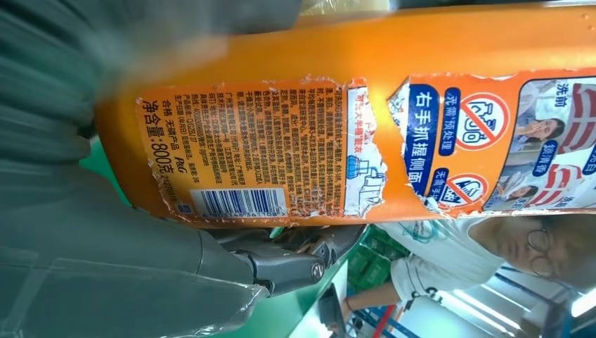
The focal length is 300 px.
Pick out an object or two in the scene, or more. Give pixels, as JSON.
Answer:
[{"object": "torn back label", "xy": [261, 148]}]

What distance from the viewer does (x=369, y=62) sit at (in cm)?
8.5
